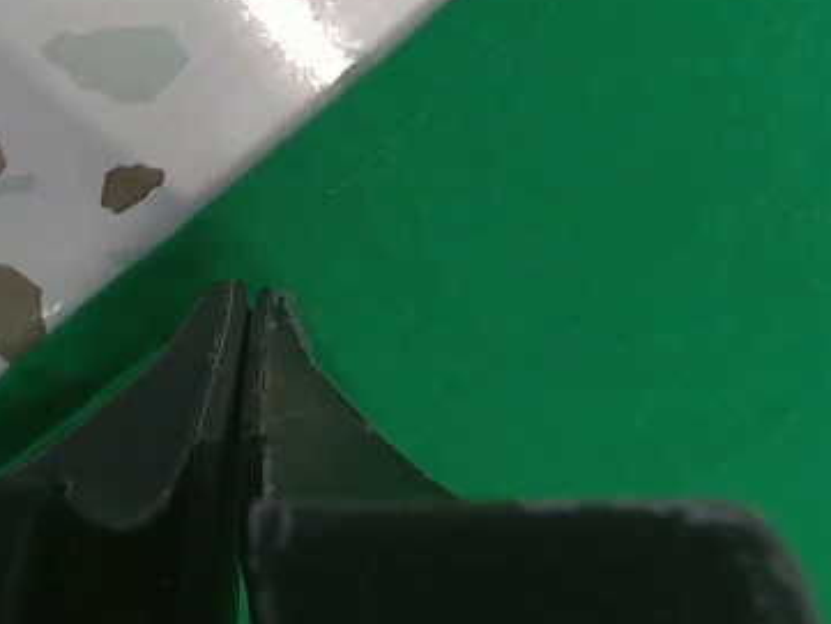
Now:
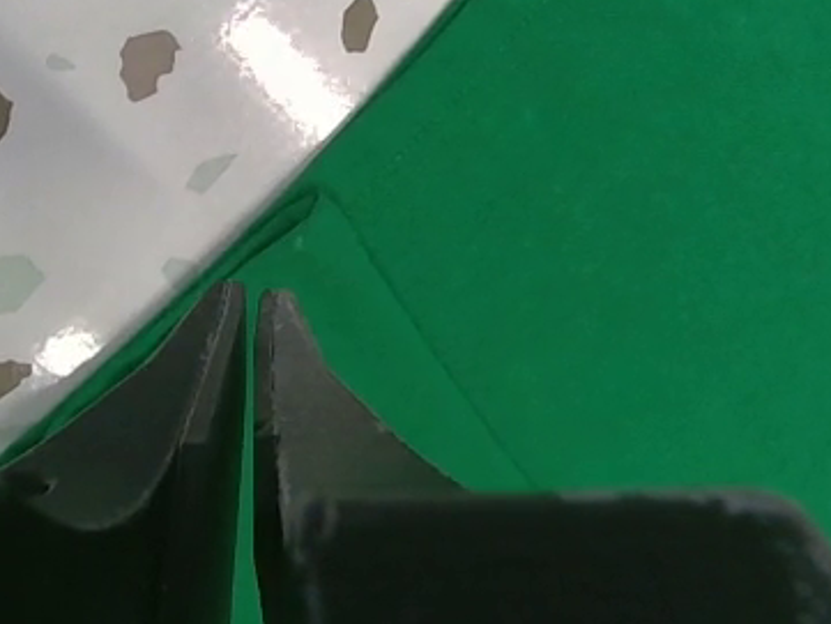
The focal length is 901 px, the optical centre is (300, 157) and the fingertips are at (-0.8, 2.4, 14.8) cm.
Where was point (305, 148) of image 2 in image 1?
out of view
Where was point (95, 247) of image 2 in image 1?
[252, 25]
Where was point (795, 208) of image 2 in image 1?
out of view
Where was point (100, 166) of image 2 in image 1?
out of view
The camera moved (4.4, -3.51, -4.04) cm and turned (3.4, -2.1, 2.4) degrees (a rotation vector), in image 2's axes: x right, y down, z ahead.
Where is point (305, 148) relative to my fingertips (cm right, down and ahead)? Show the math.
Same point in image 1: out of view, so can't triangulate
Depth by eye ≈ 21.5 cm
Right of the camera = (x - centre x) × depth / focal length = (305 - 300) × 21.5 / 901 = 0.1 cm
Down from the camera = (y - centre y) × depth / focal length = (148 - 157) × 21.5 / 901 = -0.2 cm
Offset = (right, down, depth) - fingertips = (0.1, -0.2, 21.5) - (-0.8, 2.4, 14.8) = (0.9, -2.6, 6.7) cm
Is that point where the fingertips would close? no
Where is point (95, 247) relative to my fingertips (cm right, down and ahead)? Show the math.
Same point in image 1: (252, 25)
Lens distortion: small
Corrected for the turn = (252, 25) rotated by (-3.4, 2.1, -2.4) degrees = (281, 81)
Disparity in x = 281 - 95 = 186 px
Pixels from centre = 281 - 300 = -19 px
Depth = (focal length × move right - pixels from centre × move ahead) / disparity = (901 × 4.4 - (-19) × (-4.04)) / 186 = (3964.4 - 76.76) / 186 = 3887.64 / 186 = 20.9 cm
Right of the camera = (x - centre x) × depth / focal length = (95 - 300) × 20.9 / 901 = -4.8 cm
Down from the camera = (y - centre y) × depth / focal length = (247 - 157) × 20.9 / 901 = 2.1 cm
Offset = (right, down, depth) - fingertips = (-4.8, 2.1, 20.9) - (-0.8, 2.4, 14.8) = (-4.0, -0.3, 6.1) cm
Is that point where the fingertips would close? no
